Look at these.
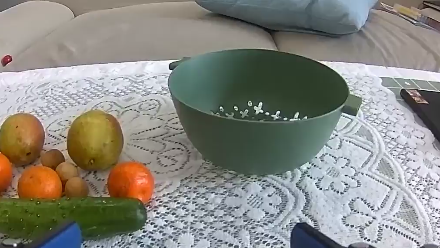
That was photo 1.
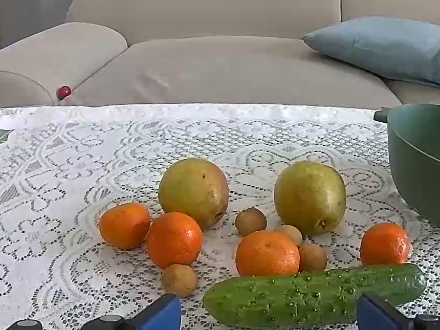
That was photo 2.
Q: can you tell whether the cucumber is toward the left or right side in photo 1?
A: left
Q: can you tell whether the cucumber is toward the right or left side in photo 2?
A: right
